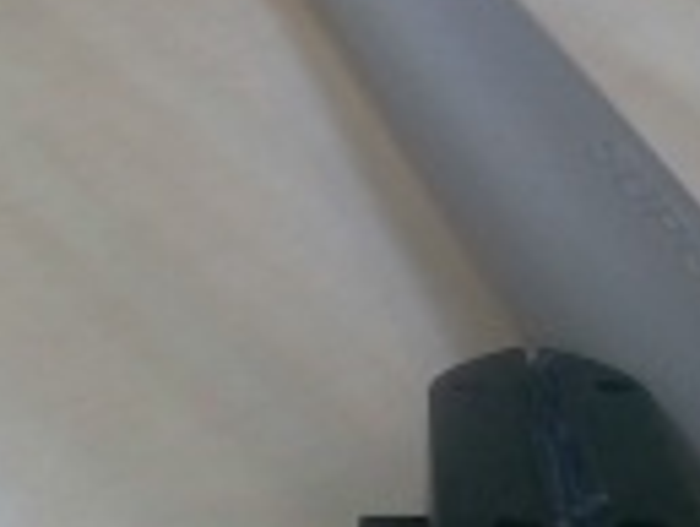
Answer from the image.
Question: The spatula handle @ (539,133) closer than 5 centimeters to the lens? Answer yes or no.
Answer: No.

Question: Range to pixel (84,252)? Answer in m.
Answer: ~0.133 meters.

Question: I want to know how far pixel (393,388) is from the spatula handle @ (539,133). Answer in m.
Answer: ~0.034 meters.

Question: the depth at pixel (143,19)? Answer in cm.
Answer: ~14.9 centimeters.

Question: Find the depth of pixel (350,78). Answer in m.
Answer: ~0.142 meters.

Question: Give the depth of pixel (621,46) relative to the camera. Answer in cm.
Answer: ~14.0 centimeters.

